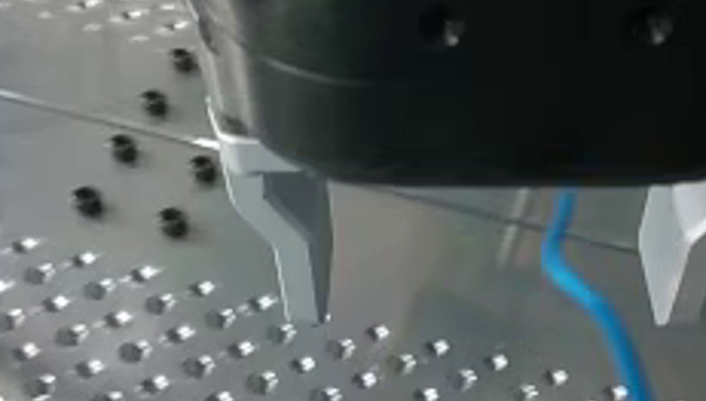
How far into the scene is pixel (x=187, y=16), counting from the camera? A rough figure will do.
0.42 m
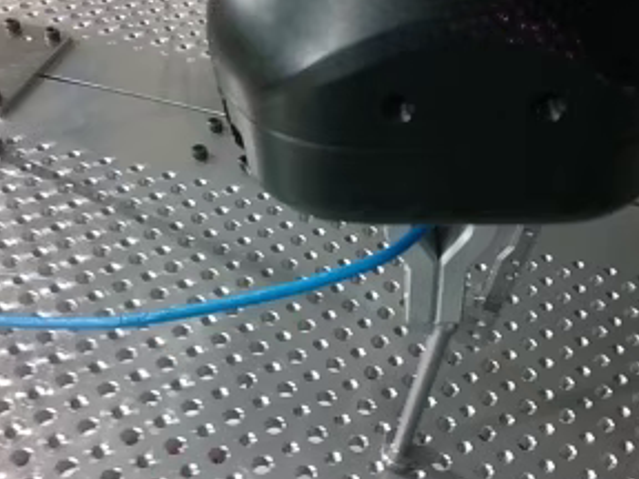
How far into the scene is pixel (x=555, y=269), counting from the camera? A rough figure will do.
0.40 m
